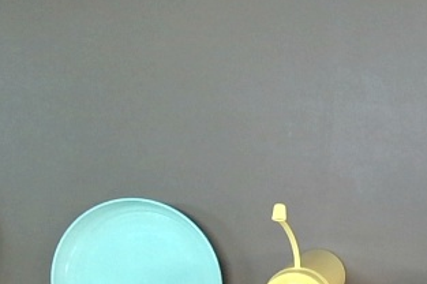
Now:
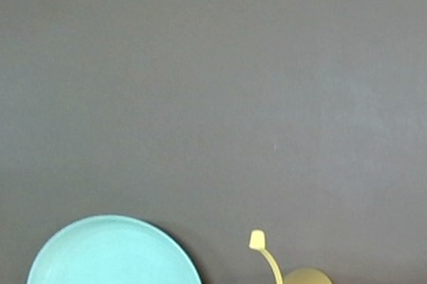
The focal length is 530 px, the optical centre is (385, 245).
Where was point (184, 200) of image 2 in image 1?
[203, 184]
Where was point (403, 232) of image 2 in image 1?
[410, 216]
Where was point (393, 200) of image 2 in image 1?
[401, 185]
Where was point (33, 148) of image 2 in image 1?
[59, 134]
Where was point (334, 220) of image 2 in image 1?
[345, 204]
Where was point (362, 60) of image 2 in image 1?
[373, 52]
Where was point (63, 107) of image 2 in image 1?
[88, 95]
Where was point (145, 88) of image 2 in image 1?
[166, 77]
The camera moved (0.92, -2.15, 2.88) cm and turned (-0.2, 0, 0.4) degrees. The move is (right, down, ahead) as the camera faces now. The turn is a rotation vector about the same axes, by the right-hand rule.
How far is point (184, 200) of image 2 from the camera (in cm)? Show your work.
Same point in image 1: (203, 184)
Lens distortion: small
Corrected for the turn = (203, 184) rotated by (0.2, 0, -0.4) degrees = (202, 183)
Shift in x = 202 - 184 = 18 px
Pixels from centre = 202 - 385 = -183 px
Depth = (focal length · move right - pixels from centre · move ahead) / shift = (530 · 0.92 - (-183) · 2.88) / 18 = (487.6 - (-527.04)) / 18 = 1014.64 / 18 = 56.4 cm
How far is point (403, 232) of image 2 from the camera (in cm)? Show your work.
Same point in image 1: (410, 216)
Lens distortion: small
Corrected for the turn = (410, 216) rotated by (0.2, 0, -0.4) degrees = (410, 214)
Shift in y = 214 - 232 = -18 px
Pixels from centre = 214 - 245 = -31 px
Depth = (focal length · move down - pixels from centre · move ahead) / shift = (530 · (-2.15) - (-31) · 2.88) / (-18) = (-1139.5 - (-89.28)) / (-18) = -1050.22 / (-18) = 58.3 cm
